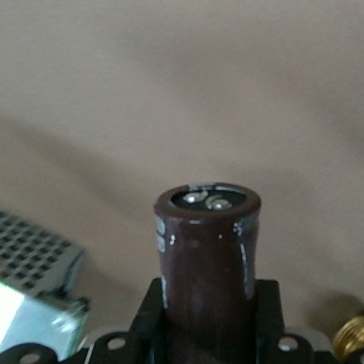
Input: Measure the spot at pixel (x=135, y=319) to the dark brown cylindrical capacitor at (x=207, y=292), straight line. (in cm)
Output: 2.3
Input: By how much does the camera's distance to the spot at pixel (x=276, y=77) exceed its distance to the spot at pixel (x=240, y=220) (cm)?
Output: 4.6
Input: What depth does the camera see the spot at pixel (x=82, y=1) at (cm)?
Output: 18.2
Input: How far from the camera would you say the dark brown cylindrical capacitor at (x=207, y=292) is (cm)?
Output: 13.2
Input: distance from camera to the spot at pixel (x=4, y=54) (cm)?
Output: 19.8
Input: What's the range from the camera to the spot at pixel (x=135, y=319) (cm)?
Output: 14.0
Input: In this picture, how far from the camera is the spot at pixel (x=207, y=224) (cm)?
Output: 12.7
Input: What's the as-the-crow-flies distance from the spot at pixel (x=82, y=1) to the spot at pixel (x=207, y=224) (cm)?
Output: 10.5
